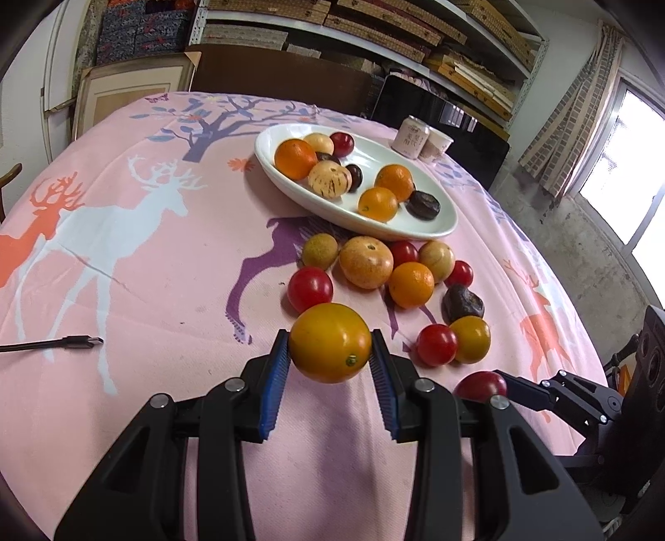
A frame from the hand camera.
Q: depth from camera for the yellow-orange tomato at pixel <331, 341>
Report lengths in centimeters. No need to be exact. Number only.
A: 10
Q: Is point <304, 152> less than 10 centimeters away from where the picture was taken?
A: no
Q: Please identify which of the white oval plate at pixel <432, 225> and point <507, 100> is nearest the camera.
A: white oval plate at pixel <432, 225>
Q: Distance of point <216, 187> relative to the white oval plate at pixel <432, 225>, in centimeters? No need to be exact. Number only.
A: 24
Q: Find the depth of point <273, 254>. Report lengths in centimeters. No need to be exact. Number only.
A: 19
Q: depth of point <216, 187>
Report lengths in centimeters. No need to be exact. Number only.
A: 22
